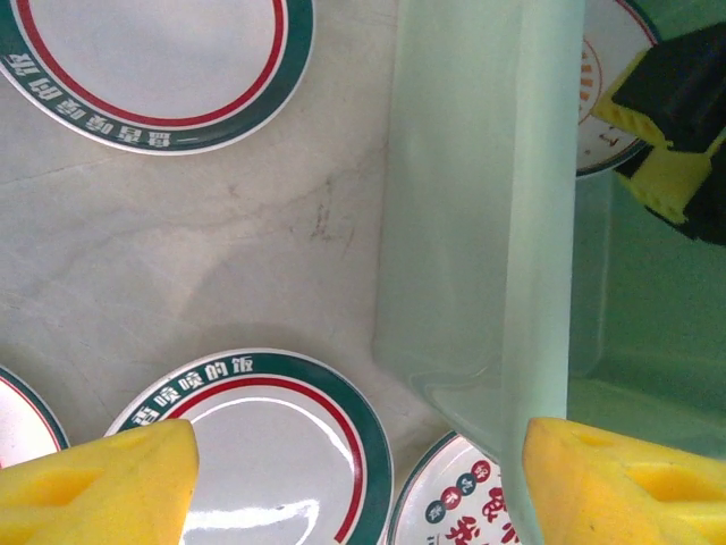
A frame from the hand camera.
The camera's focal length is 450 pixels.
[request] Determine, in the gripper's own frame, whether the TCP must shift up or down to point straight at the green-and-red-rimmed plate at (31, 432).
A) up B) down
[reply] B) down
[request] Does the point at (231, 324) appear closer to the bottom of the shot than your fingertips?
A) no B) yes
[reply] A) no
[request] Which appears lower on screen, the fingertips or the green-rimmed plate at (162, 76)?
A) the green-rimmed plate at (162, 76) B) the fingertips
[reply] B) the fingertips
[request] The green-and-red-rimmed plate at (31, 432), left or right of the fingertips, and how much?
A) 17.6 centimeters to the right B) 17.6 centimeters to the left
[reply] B) 17.6 centimeters to the left
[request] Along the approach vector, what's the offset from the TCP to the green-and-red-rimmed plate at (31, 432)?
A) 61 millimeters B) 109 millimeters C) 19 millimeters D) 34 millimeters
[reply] B) 109 millimeters
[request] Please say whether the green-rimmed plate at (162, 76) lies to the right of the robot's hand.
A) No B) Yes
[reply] A) No
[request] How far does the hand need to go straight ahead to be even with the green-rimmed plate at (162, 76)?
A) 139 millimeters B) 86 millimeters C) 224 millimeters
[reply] C) 224 millimeters
